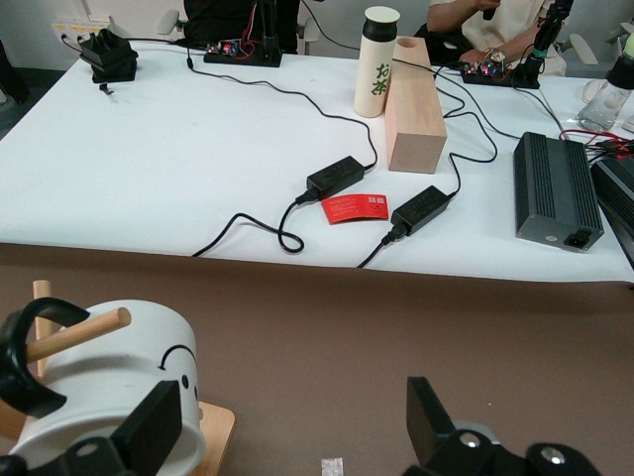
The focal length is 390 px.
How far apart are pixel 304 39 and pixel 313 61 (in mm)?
458

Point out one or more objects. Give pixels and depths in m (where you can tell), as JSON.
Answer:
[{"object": "wooden block", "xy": [413, 113], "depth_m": 0.739}, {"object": "wooden rack peg", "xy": [78, 339], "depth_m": 0.180}, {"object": "small white scrap", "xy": [331, 466]}]

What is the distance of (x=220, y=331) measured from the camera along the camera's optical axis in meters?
0.53

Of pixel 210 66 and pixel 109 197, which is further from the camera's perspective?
pixel 210 66

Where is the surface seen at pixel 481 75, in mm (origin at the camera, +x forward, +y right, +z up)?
(1010, 429, 441)

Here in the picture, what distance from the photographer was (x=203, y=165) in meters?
0.75

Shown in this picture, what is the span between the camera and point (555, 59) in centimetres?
135.4

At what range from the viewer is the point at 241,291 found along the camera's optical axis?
57.3 cm

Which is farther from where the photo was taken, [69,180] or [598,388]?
[69,180]

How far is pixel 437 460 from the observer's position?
0.10 meters

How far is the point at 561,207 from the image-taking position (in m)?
0.65

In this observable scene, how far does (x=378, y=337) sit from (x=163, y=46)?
975mm

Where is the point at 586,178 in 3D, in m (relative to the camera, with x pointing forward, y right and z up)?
(0.697, 0.489, 0.118)

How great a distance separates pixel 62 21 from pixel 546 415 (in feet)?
8.06

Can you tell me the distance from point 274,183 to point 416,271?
1.010 ft

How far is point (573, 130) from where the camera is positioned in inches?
35.31

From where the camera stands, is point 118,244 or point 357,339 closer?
point 357,339

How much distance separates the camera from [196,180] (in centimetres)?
72.4
